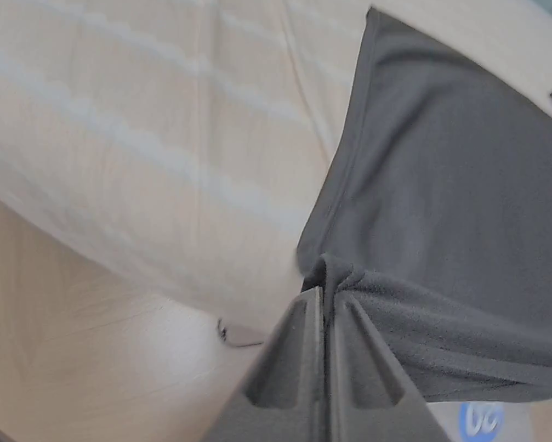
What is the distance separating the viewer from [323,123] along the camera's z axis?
0.209 metres

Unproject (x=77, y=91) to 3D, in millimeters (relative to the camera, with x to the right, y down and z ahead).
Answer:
(-148, -84, 173)

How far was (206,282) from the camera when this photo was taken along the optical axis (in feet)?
0.652

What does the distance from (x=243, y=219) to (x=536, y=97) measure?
51.1 cm

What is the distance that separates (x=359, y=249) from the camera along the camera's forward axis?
0.598ft

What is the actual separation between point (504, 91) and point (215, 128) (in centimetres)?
38.4

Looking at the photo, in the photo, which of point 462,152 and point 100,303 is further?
point 100,303

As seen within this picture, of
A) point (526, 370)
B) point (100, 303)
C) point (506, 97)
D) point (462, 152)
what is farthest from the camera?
point (100, 303)

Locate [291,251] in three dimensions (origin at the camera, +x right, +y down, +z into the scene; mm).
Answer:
(9, 19, 184)

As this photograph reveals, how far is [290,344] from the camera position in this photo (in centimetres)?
7.4

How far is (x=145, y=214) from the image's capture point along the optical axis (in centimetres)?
17.9

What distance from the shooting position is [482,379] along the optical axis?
16.7 centimetres

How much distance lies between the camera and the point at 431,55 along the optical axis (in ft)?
0.871

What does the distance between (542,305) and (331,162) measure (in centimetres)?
23.2

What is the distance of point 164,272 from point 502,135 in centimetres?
37.1

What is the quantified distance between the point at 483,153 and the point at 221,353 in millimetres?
542

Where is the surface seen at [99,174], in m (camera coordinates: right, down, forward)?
(-0.117, -0.026, 0.174)

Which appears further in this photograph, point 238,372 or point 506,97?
point 238,372

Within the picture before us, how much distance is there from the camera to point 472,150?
235 millimetres

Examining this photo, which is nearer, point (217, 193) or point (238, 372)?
point (217, 193)

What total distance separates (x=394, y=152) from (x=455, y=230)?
80 mm

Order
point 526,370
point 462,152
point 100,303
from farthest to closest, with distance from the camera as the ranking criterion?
point 100,303 > point 462,152 > point 526,370

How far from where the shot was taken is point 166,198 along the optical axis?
177 millimetres
